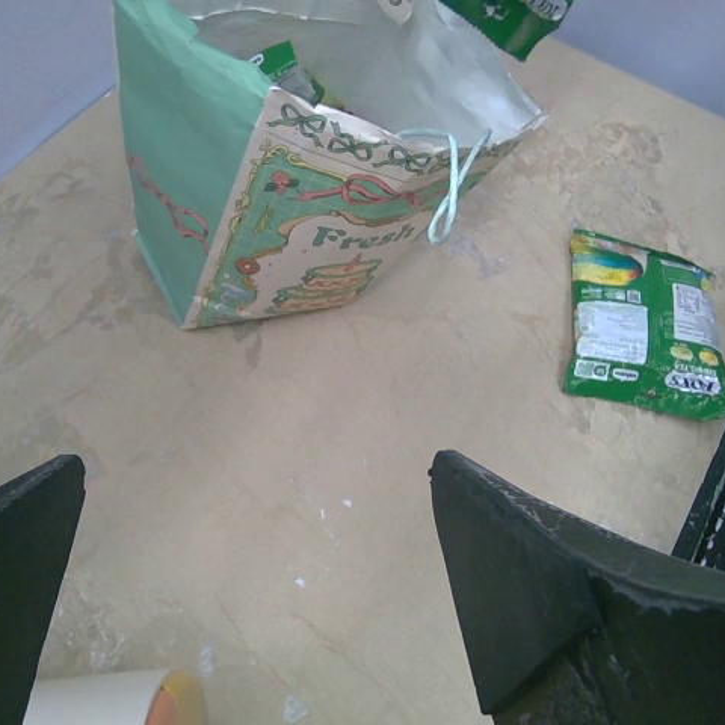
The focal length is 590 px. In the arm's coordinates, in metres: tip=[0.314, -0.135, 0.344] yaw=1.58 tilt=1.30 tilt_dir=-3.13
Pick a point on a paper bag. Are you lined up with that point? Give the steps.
Paper bag: at (296, 228)
Where the gripper would land, going straight down: (272, 599)
Gap right in the picture ~ 0.016 m
Gap up in the picture ~ 0.218 m
Picture right, in the arm's axes = (cos(yaw), sin(yaw)) = (cos(1.58), sin(1.58)) = (-0.009, 1.000)
Picture up, in the arm's axes = (-sin(yaw), cos(yaw)) = (-1.000, -0.009)
Move = gap right * picture right + gap up * picture up = 0.016 * (-0.009, 1.000) + 0.218 * (-1.000, -0.009) = (-0.218, 0.014) m
New position = tip + move = (0.314, -0.135) + (-0.218, 0.014) = (0.096, -0.121) m
Length of the move = sqrt((-0.218)**2 + 0.014**2) = 0.218 m
Lined up (within 0.02 m)? 0.218 >= 0.02, so no
